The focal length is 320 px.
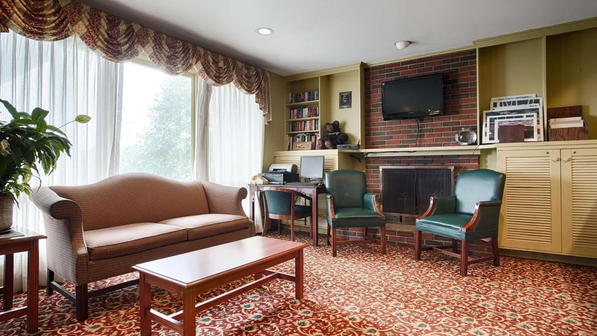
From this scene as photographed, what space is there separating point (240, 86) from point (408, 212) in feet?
9.13

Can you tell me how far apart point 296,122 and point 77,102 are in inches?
120

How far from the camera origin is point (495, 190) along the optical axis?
3166 millimetres

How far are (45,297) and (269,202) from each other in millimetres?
2351

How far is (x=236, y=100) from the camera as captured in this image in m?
4.34

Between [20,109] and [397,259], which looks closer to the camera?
[20,109]

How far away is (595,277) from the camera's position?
283cm

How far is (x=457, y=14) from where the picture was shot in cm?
303

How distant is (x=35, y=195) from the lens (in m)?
2.33

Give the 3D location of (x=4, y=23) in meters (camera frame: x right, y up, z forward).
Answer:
(-2.05, 1.01, 2.25)

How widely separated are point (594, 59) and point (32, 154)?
4.97 meters

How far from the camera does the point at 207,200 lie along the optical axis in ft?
11.9

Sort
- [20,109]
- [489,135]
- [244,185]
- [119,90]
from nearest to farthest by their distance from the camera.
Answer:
[20,109] → [119,90] → [489,135] → [244,185]

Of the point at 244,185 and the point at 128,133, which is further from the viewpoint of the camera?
the point at 244,185

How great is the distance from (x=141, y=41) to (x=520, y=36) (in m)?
3.90

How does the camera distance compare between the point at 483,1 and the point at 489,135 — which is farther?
the point at 489,135

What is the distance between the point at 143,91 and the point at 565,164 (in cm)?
431

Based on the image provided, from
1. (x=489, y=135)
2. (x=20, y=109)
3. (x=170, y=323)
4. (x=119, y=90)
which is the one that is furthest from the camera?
(x=489, y=135)

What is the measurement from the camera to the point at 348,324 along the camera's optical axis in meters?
1.98

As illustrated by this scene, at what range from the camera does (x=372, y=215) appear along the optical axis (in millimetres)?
3516

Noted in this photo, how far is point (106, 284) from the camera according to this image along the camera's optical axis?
2.69 metres

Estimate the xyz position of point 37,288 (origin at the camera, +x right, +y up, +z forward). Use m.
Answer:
(-1.55, -0.71, 1.92)

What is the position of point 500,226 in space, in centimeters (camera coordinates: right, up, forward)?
(216, -62, 346)
